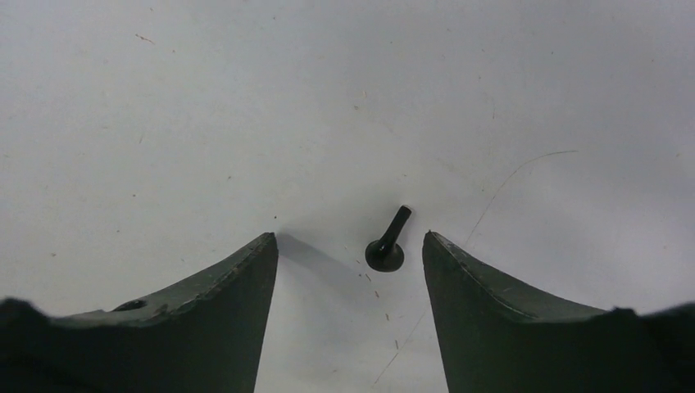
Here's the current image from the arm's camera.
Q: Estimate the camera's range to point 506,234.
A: about 18.6 centimetres
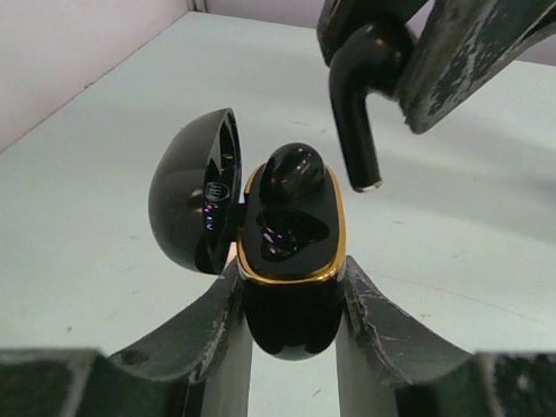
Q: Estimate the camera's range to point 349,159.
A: about 9.1 centimetres
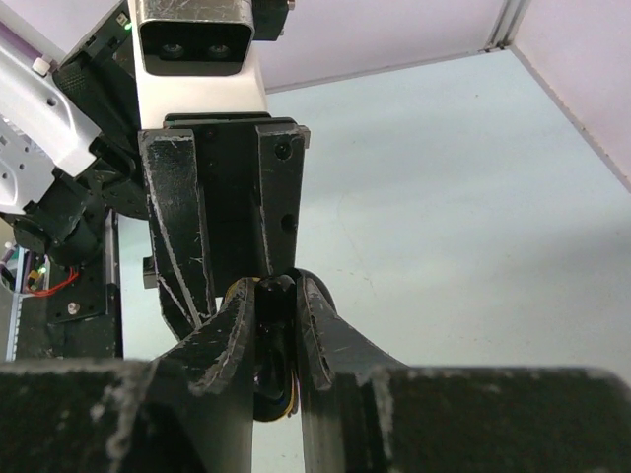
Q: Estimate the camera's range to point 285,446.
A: about 43.6 centimetres
